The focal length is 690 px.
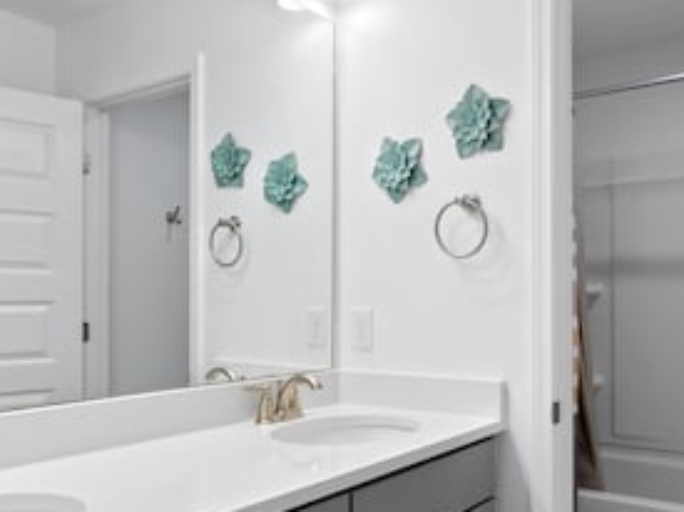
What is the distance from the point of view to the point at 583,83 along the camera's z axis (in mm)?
3388

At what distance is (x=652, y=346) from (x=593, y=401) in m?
0.42

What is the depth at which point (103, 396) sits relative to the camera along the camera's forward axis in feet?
5.07

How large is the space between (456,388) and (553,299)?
1.14 ft

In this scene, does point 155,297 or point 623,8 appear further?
point 623,8

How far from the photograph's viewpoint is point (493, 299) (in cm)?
174

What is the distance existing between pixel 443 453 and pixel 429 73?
1017mm

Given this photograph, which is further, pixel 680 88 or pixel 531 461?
pixel 680 88

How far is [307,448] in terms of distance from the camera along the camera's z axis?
57.9 inches

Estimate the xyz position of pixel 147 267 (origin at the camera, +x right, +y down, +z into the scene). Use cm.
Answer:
(-45, 3, 171)

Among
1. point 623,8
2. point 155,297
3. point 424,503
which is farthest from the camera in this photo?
point 623,8

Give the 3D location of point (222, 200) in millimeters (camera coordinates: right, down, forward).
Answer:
(-309, -143, 1906)

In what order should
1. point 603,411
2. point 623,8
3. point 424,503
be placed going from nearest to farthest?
point 424,503 < point 623,8 < point 603,411

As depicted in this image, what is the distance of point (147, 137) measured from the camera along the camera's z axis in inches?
67.8

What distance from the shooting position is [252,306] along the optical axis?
1.92 metres

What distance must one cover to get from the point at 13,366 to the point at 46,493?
13.6 inches

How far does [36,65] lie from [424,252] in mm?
994

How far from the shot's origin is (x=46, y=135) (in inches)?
58.9

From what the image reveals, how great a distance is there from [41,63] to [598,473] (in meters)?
2.45

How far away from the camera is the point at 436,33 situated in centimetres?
190

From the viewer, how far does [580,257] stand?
290 cm

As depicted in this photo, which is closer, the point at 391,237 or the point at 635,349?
the point at 391,237

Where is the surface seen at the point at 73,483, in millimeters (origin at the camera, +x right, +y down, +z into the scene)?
(-457, 396, 1226)
